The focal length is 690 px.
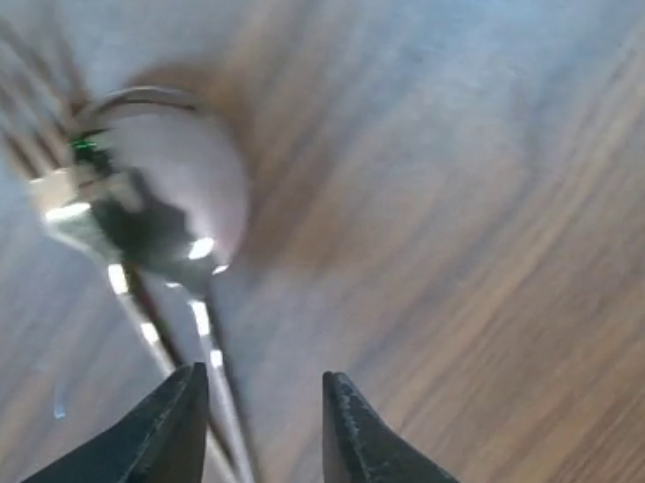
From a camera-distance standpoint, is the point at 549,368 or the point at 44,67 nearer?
the point at 44,67

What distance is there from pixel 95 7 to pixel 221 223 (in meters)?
0.056

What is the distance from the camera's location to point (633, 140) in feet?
0.582

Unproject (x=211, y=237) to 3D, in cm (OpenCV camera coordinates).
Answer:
(-2.6, -0.1, 15.7)

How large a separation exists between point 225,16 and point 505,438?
0.144 m

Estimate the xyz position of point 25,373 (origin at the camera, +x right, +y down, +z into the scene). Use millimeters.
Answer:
(-82, 36, 184)

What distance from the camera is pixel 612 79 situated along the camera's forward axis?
0.563ft

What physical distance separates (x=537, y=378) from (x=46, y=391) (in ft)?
0.460

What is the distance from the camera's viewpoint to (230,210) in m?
0.158

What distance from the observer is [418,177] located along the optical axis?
0.576ft

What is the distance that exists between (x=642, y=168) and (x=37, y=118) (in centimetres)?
15.3

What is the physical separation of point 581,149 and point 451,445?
0.094 meters

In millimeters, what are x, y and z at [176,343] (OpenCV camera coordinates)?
(-40, 28, 185)

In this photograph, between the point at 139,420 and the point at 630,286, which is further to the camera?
the point at 630,286

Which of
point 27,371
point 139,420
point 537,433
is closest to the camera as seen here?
point 139,420

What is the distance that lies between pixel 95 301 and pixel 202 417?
0.196 feet

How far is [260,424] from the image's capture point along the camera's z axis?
0.644 ft

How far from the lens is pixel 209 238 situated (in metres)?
0.156

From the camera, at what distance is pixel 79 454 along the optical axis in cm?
9.2

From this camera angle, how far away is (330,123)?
0.553ft

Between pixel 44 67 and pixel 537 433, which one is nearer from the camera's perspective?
pixel 44 67

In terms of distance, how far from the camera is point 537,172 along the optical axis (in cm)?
17.8

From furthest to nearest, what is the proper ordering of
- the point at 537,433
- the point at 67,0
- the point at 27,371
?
1. the point at 537,433
2. the point at 27,371
3. the point at 67,0
